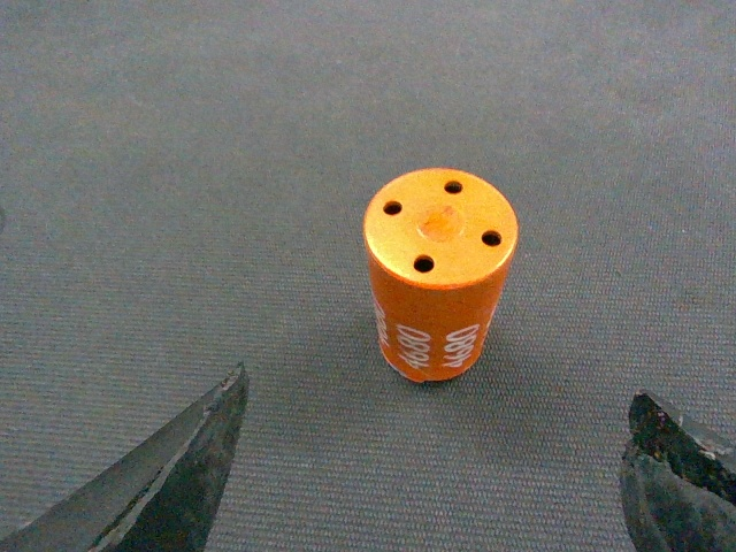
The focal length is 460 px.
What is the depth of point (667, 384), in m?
0.190
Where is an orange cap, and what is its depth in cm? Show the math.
Pixel: (441, 229)
Edge pixels: (371, 283), (509, 263)
Apparent span = √((509 − 371)² + (283 − 263)²) = 139 px
True span ≈ 4.2 cm
Distance = focal length × true span / apparent span = 460 × 4.2 / 139 = 13.9 cm
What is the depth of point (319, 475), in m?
0.177
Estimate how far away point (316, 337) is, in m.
0.209
